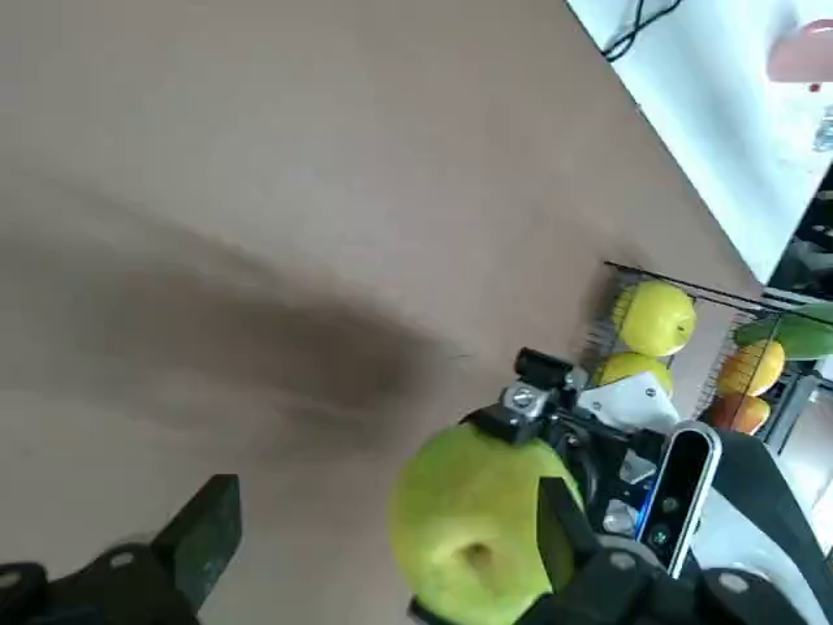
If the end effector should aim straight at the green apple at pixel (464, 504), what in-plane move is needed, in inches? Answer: About 1.1 in right and 2.0 in down.
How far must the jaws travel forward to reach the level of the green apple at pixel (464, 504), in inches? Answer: The green apple at pixel (464, 504) is 3.4 in ahead.
